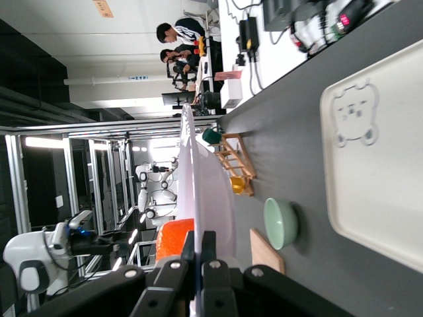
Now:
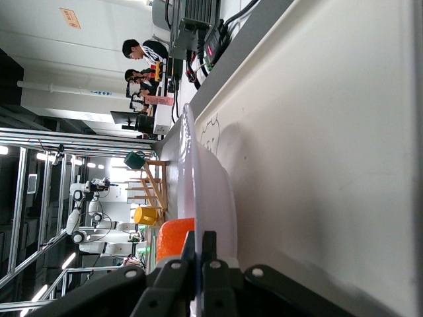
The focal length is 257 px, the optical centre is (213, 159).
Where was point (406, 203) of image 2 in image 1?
out of view
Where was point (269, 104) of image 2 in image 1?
out of view
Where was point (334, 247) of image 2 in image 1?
out of view
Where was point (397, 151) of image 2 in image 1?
out of view
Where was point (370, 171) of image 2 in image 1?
out of view
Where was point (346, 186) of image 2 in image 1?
out of view
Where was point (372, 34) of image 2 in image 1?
out of view
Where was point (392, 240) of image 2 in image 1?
out of view
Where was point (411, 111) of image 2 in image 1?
out of view
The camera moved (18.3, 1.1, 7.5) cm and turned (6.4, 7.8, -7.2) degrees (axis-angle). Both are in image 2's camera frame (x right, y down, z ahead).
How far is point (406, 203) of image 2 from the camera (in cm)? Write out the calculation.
Same point in image 1: out of view, so can't triangulate
Estimated depth ≈ 9.1 cm
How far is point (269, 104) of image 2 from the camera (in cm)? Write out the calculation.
Same point in image 1: out of view, so can't triangulate
Estimated depth ≈ 19.6 cm
